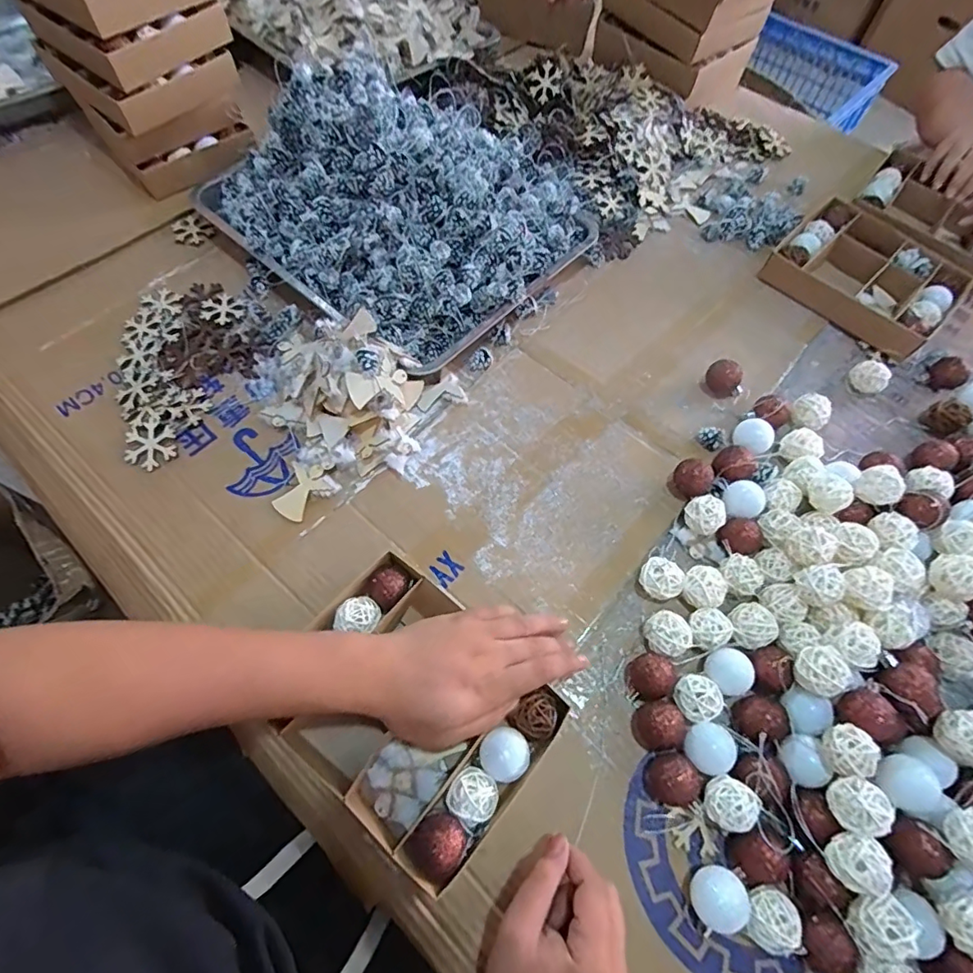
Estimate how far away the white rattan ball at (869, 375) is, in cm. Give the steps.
Edge pixels: (847, 377), (891, 377)
Actual size ≈ 5.3 cm
Size in the image = 891 - 847 = 44 px
Focal length ≈ 530 px
Depth = focal length · actual size / size in the image = 530 · 5.3 / 44 = 63.8 cm
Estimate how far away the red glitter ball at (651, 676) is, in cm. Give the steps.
Edge pixels: (625, 676), (677, 676)
Actual size ≈ 4.6 cm
Size in the image = 677 - 625 = 52 px
Depth = focal length · actual size / size in the image = 530 · 4.6 / 52 = 46.9 cm
